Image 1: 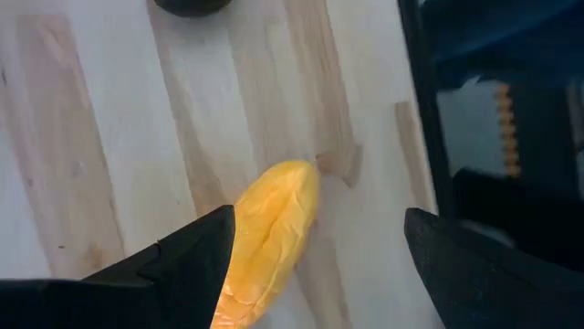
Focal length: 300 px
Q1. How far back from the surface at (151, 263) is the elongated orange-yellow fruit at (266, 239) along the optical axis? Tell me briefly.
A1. About 9.3 cm.

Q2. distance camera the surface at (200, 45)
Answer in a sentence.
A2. I'd say 19.3 cm.

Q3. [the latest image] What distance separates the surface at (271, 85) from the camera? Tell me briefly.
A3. Maybe 20.7 cm.

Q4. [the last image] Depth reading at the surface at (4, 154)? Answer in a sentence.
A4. It's 16.4 cm away.

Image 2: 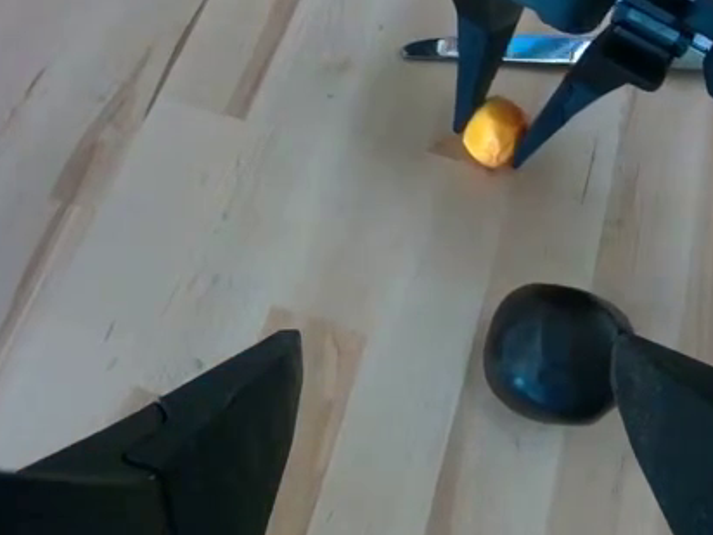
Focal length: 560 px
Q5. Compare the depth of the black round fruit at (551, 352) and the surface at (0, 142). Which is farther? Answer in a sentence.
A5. My answer is the surface at (0, 142).

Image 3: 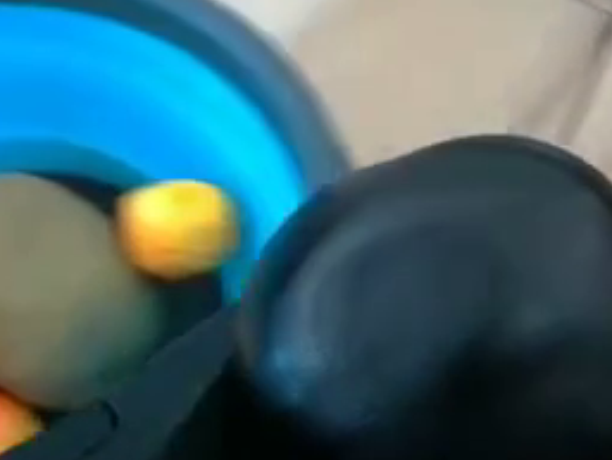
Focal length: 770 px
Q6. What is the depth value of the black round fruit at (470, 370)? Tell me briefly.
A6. Depth: 7.1 cm.

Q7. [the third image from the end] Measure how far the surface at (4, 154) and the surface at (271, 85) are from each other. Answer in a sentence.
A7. My estimate is 16.1 cm.

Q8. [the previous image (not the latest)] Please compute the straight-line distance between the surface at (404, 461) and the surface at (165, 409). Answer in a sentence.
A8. I get 16.6 cm.

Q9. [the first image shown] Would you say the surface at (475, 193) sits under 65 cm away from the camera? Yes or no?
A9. Yes.

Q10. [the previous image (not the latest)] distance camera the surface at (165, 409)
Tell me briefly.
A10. About 7.6 cm.

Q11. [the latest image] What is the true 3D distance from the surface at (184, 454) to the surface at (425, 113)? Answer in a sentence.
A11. My estimate is 24.5 cm.

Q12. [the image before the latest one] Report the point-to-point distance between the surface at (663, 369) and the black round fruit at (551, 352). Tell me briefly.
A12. About 10.9 cm apart.

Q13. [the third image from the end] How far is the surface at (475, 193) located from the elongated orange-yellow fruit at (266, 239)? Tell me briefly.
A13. Around 20.5 cm, point to point.

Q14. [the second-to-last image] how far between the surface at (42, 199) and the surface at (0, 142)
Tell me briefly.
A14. Estimated: 3.6 cm.

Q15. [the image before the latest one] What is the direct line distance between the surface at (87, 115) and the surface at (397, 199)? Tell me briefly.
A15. Just about 15.0 cm.

